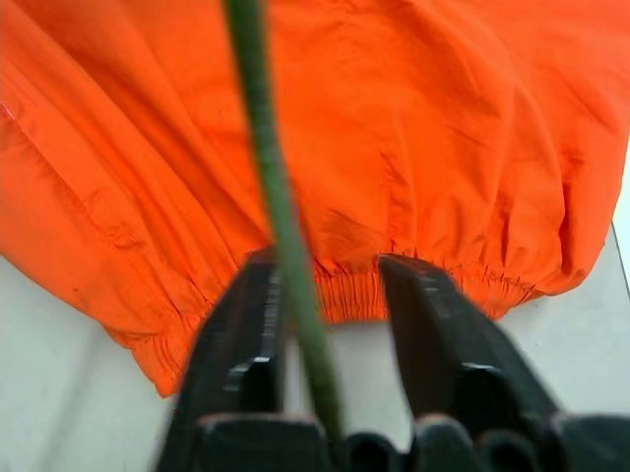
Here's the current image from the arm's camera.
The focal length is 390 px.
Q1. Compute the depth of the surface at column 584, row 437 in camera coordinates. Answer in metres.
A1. Roughly 0.05m

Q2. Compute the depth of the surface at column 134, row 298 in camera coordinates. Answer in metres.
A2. Roughly 0.12m

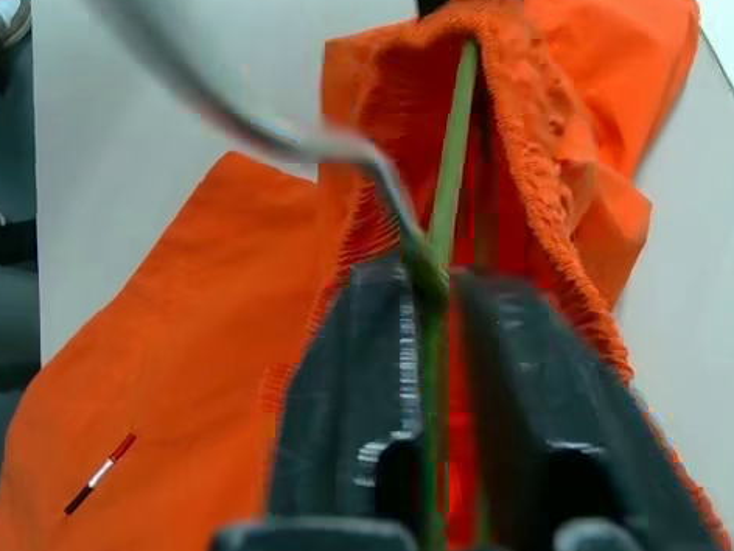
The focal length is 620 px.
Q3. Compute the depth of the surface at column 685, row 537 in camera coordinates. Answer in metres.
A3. Roughly 0.06m

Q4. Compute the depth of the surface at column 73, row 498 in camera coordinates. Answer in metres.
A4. Roughly 0.24m

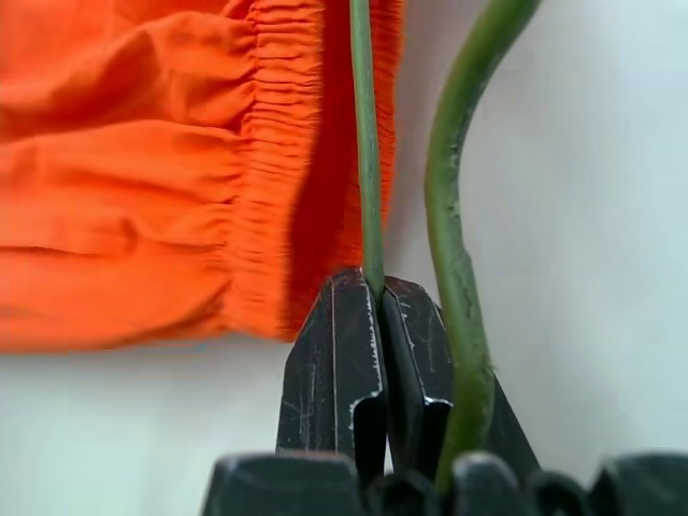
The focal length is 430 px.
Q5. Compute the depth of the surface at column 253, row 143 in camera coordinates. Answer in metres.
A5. Roughly 0.12m

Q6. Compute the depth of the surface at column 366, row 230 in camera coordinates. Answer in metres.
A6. Roughly 0.09m

